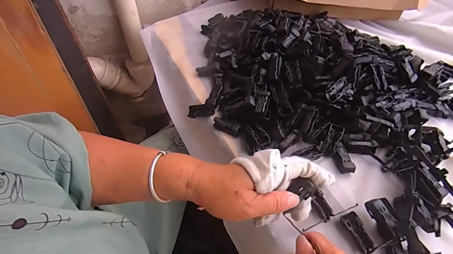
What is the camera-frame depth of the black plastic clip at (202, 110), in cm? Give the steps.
Edge pixels: (188, 112), (215, 109)
Actual span across the line of sight ≈ 4.7 cm
Span in the image = √((215 − 188)² + (112 − 109)²) = 27 px
Focal length ≈ 250 px
Depth = focal length × actual span / span in the image = 250 × 4.7 / 27 = 43.5 cm
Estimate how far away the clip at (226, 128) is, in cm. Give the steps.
Edge pixels: (213, 124), (239, 133)
Actual span across the line of sight ≈ 4.5 cm
Span in the image = √((239 − 213)² + (133 − 124)²) = 28 px
Depth = focal length × actual span / span in the image = 250 × 4.5 / 28 = 40.2 cm
